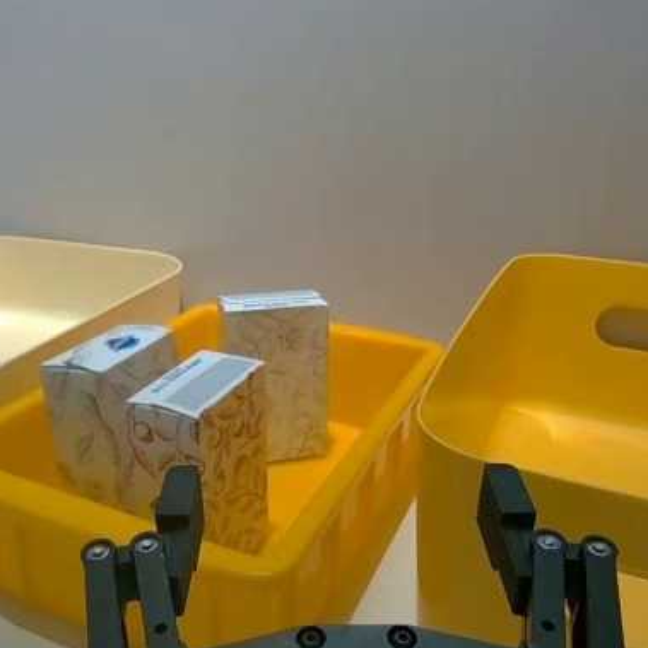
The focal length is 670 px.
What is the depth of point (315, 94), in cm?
48.4
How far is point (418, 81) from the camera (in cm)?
45.4
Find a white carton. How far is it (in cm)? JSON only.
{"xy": [274, 327], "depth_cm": 38.3}
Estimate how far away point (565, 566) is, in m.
0.146
